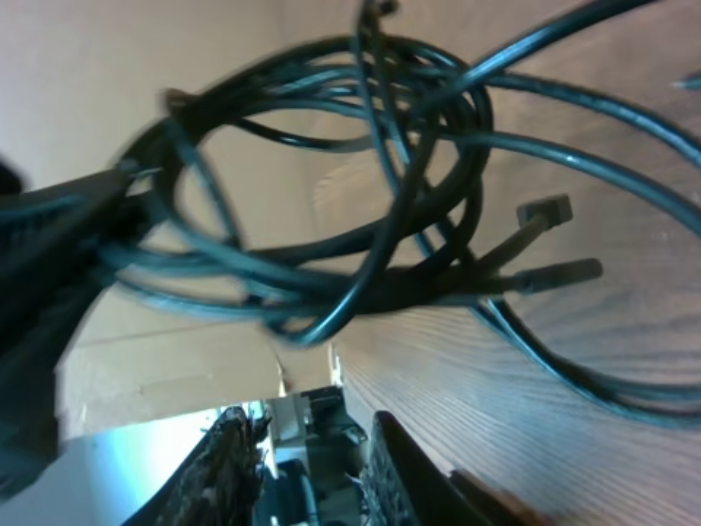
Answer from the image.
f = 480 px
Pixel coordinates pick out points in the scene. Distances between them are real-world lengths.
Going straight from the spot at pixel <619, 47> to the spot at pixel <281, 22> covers 74.5 cm.
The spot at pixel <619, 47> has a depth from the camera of 25.2 cm.
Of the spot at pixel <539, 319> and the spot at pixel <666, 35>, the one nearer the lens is the spot at pixel <666, 35>.
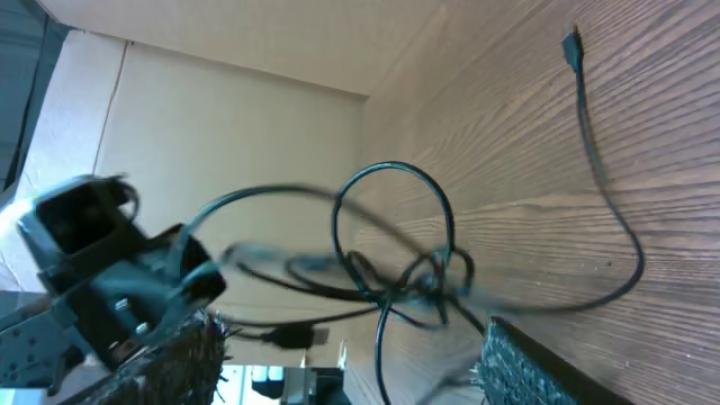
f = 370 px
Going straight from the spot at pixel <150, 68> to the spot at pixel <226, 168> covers 31.3 cm.
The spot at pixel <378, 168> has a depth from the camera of 84.7 cm.
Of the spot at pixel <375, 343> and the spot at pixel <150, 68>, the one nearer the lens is the spot at pixel <375, 343>.
